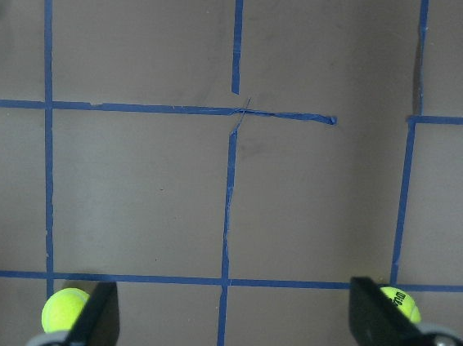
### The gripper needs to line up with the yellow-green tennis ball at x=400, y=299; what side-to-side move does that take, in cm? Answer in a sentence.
The TCP must translate sideways to align with the yellow-green tennis ball at x=400, y=299, by 24.6 centimetres to the right.

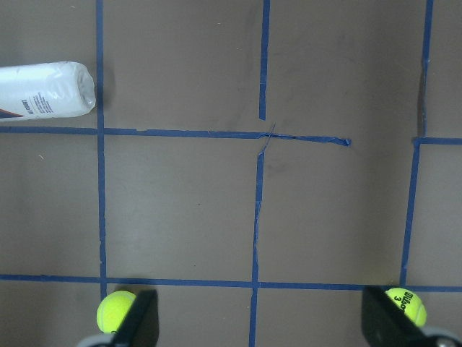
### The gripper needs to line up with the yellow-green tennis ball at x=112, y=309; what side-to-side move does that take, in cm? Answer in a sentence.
The TCP must translate sideways to align with the yellow-green tennis ball at x=112, y=309, by 19.2 centimetres to the left.

